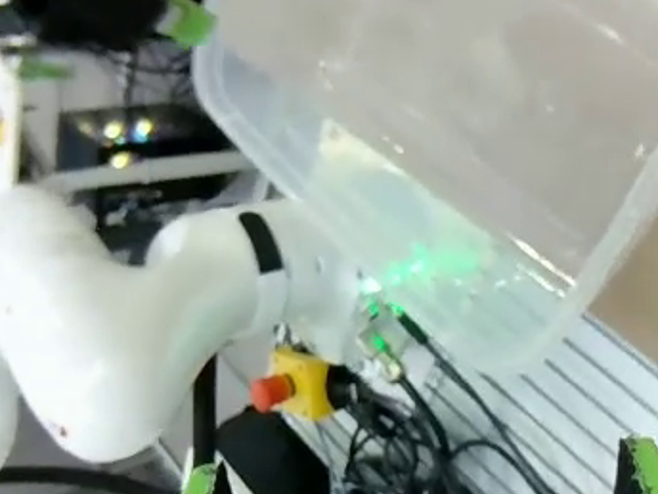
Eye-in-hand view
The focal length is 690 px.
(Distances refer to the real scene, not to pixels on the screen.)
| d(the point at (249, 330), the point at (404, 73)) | 24 cm |
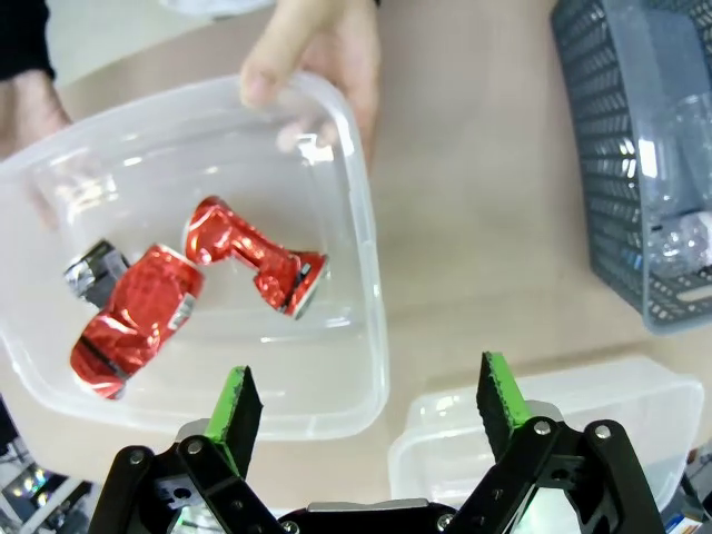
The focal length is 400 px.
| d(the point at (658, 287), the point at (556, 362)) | 14 cm |
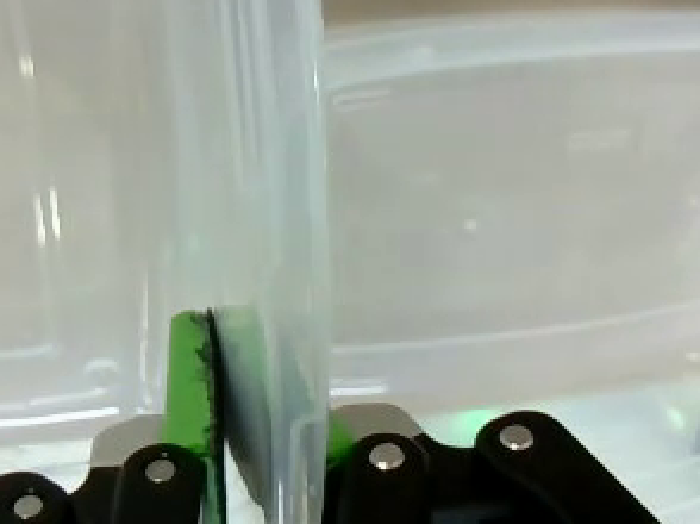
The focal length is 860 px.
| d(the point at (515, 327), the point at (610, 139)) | 9 cm |
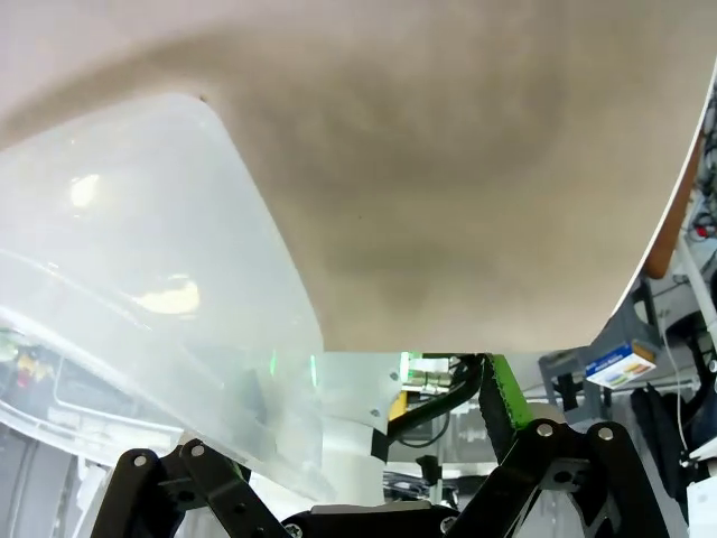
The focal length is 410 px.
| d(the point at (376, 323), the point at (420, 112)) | 13 cm |
